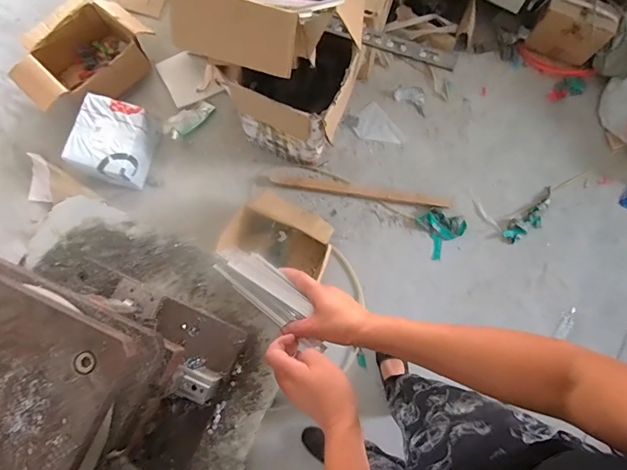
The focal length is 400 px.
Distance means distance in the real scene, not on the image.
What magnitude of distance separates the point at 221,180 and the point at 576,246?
1.326m

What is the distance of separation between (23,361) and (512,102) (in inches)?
69.50

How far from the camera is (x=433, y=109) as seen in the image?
1616 millimetres

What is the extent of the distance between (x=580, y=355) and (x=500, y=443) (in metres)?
0.188

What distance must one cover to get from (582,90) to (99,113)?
1.789 m

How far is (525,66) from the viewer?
5.367 feet

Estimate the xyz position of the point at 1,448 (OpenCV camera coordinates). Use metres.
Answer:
(-0.227, 0.156, 0.299)

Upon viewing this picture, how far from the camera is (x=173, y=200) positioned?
149.5cm

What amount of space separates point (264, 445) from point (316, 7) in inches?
51.62

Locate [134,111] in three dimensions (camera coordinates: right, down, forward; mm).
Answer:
(-617, -424, 1419)

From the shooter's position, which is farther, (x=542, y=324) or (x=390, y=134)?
(x=390, y=134)

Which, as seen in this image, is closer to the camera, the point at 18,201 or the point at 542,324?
the point at 542,324

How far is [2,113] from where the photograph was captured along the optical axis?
163.3cm

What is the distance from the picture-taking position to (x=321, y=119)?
1.200 metres

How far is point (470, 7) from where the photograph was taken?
1573mm

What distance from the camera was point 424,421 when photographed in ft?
2.198

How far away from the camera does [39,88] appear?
1464mm

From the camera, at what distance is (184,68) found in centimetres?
163.1

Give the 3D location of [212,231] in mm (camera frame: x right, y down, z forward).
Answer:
(-370, -13, 1500)

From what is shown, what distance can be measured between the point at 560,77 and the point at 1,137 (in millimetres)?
2200

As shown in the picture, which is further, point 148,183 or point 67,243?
point 148,183

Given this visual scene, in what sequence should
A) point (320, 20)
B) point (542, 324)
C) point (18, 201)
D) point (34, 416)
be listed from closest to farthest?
point (34, 416) < point (320, 20) < point (542, 324) < point (18, 201)

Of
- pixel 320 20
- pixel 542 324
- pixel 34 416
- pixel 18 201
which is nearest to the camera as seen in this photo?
pixel 34 416
